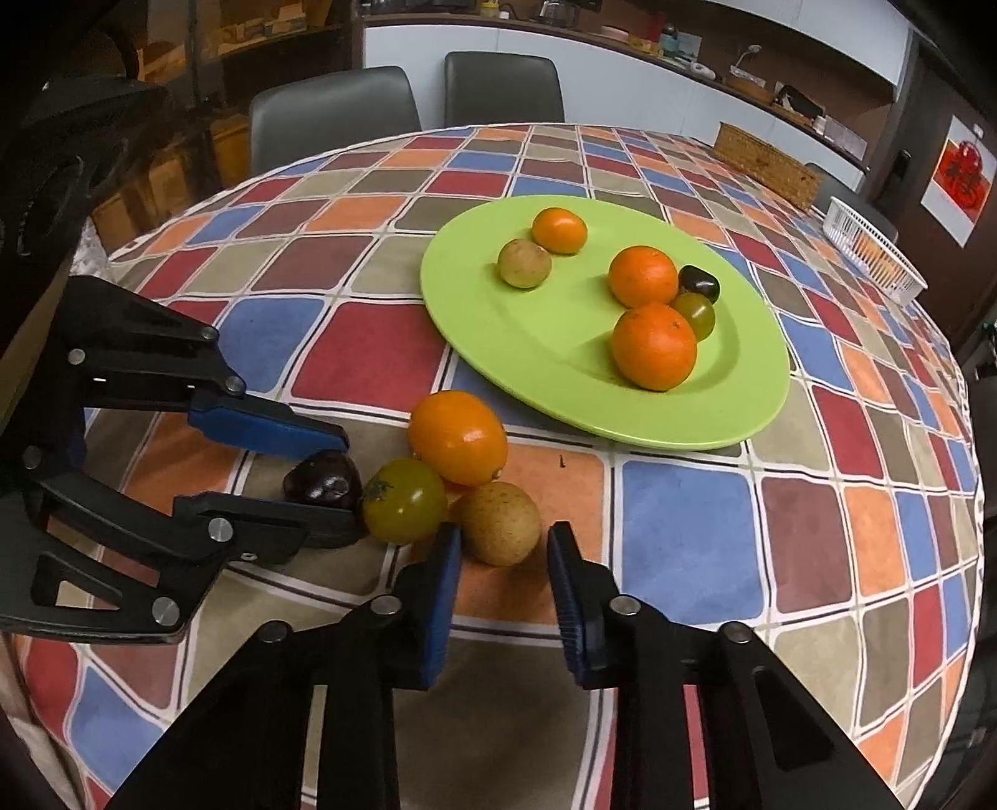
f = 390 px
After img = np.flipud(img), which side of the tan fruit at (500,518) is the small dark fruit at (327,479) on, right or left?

left

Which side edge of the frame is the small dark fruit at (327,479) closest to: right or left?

left

